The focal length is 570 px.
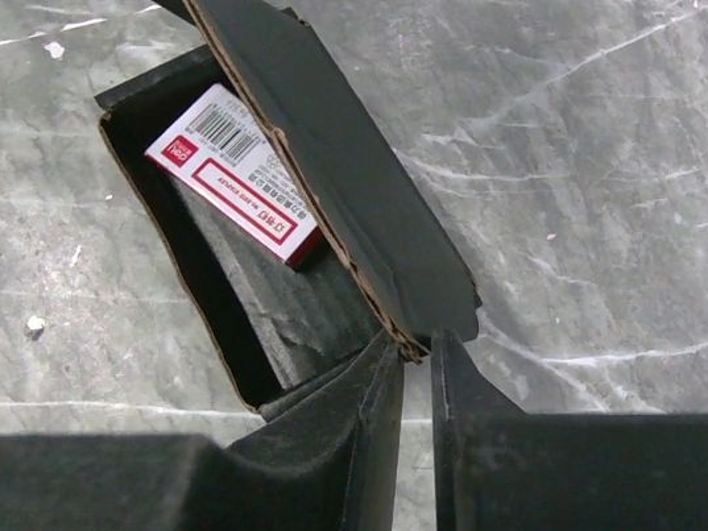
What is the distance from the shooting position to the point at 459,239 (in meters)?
0.229

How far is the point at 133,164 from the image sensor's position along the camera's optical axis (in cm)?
23.0

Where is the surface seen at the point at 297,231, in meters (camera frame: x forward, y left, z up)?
(0.216, 0.020, 0.013)

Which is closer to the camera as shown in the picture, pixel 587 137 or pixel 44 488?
pixel 44 488

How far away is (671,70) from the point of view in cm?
24.2

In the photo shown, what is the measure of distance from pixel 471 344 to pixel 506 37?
137mm

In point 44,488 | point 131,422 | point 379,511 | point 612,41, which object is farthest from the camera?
point 612,41

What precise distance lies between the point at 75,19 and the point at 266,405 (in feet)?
0.582

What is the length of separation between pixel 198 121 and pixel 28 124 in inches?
2.85

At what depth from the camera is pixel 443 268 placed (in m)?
0.205

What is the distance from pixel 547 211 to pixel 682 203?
0.199 ft

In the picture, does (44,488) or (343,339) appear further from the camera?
(343,339)

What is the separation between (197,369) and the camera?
0.222 metres

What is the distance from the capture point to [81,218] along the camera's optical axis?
0.775 ft

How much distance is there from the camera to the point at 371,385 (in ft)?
0.339

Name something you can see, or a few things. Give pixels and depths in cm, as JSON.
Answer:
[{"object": "small carton", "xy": [234, 175], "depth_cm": 21.9}]

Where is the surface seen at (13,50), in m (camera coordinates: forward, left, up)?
(0.252, 0.135, 0.086)

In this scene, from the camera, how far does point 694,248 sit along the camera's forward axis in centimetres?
22.5
